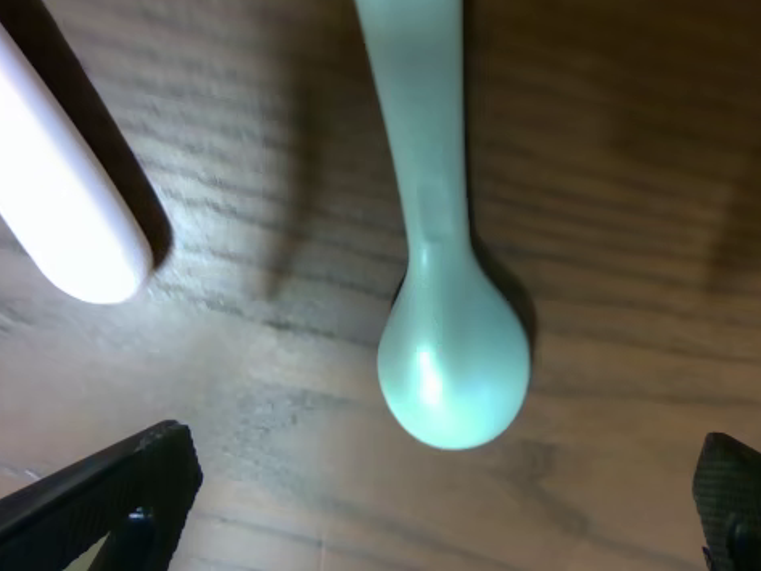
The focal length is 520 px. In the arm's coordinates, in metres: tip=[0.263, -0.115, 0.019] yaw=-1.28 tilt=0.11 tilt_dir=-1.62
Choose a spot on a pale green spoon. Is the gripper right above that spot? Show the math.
Pale green spoon: at (454, 343)
Spot straight below the gripper: (426, 384)
Gap right in the picture ≈ 0.006 m
Gap up in the picture ≈ 0.010 m
Picture right, in the arm's axes = (cos(yaw), sin(yaw)) = (cos(-1.28), sin(-1.28)) = (0.287, -0.958)
Picture up, in the arm's axes = (-sin(yaw), cos(yaw)) = (0.958, 0.287)
Move = gap right × picture right + gap up × picture up = 0.006 × (0.287, -0.958) + 0.010 × (0.958, 0.287) = (0.011, -0.003) m
Goal = tip + move = (0.263, -0.115) + (0.011, -0.003) = (0.274, -0.118) m
Distance to move = √(0.011² + (-0.003)²) = 0.011 m
Lined up (within 0.02 m)? 0.011 < 0.02, so yes
